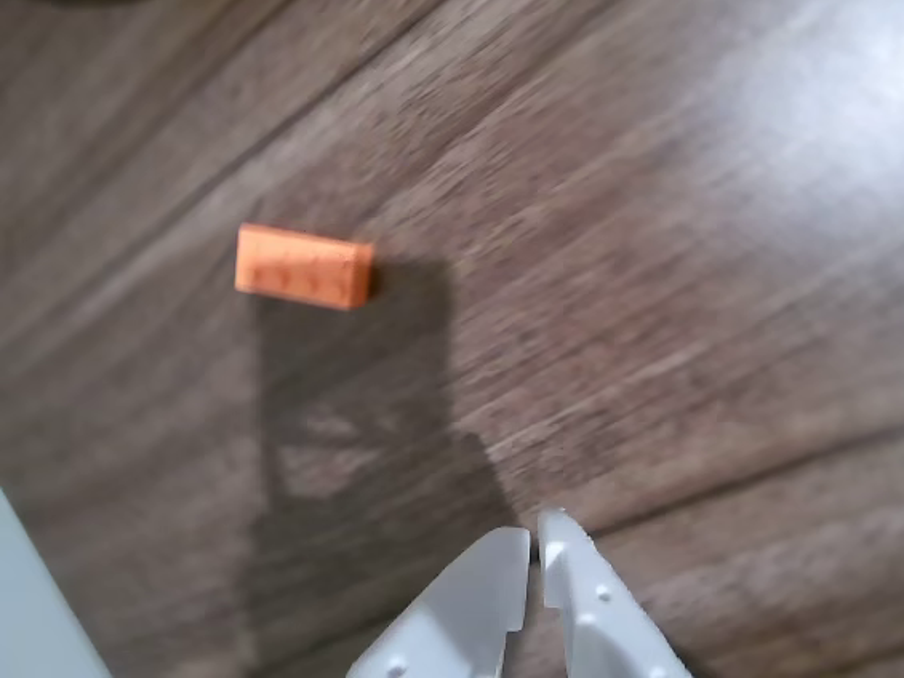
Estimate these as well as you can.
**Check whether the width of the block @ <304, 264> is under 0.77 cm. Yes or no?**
No.

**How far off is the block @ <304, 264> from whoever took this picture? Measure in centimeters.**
14.9

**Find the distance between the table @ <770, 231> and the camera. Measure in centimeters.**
12.9

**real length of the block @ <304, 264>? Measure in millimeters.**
38

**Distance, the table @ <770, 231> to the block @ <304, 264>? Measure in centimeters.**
11.6

